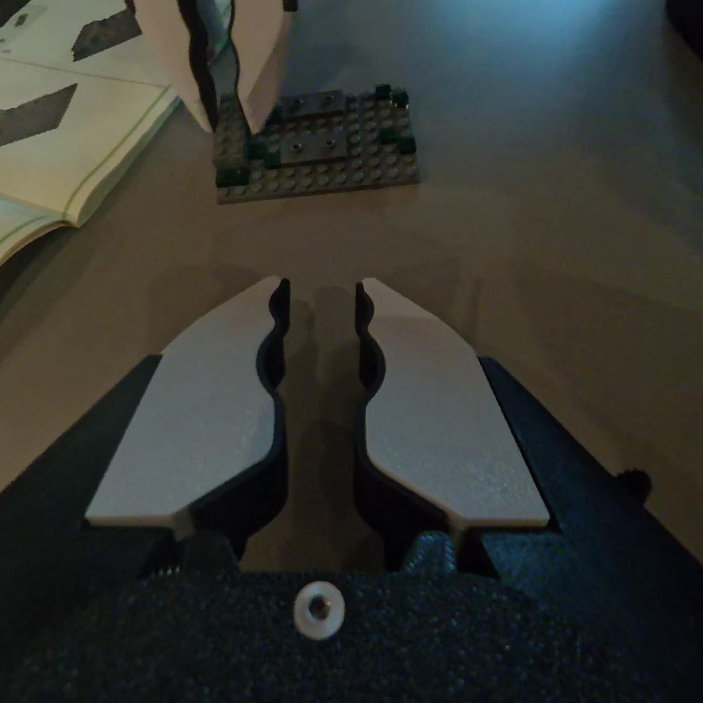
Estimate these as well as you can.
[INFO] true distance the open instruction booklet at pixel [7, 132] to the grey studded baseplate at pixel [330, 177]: 19.5 cm
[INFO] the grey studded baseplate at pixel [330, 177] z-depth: 19.8 cm
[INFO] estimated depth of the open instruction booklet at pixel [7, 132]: 22.6 cm
